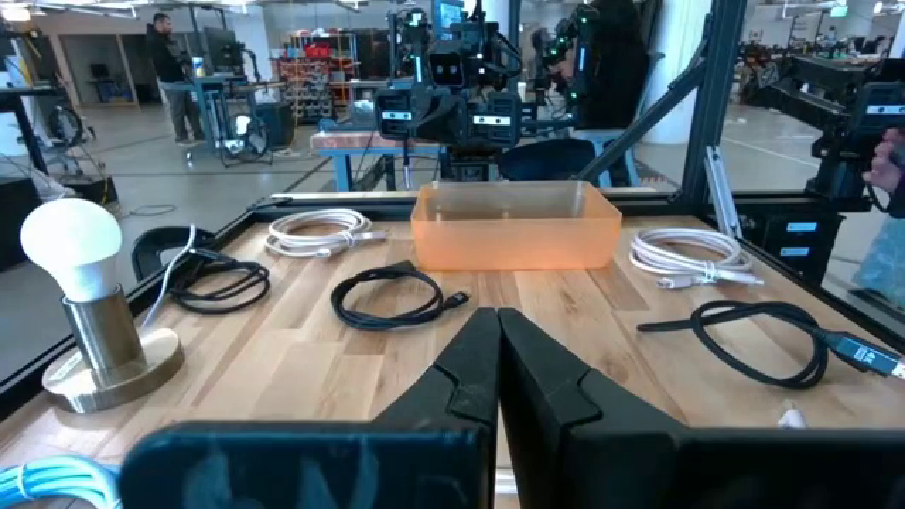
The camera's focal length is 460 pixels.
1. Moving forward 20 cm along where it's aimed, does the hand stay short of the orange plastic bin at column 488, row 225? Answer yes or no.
Yes
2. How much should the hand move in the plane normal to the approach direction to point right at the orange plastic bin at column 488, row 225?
2.5 cm right; 8.7 cm down
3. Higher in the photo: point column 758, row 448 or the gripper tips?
The gripper tips
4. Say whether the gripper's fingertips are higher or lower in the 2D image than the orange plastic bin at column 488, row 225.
Lower
